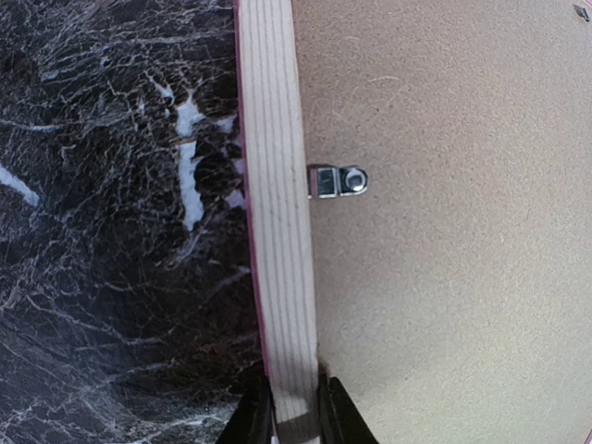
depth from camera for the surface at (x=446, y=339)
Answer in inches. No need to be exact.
4 in
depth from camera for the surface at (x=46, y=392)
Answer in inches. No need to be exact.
3 in
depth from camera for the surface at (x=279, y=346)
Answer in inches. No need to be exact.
3 in
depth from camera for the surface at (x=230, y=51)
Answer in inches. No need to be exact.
3 in
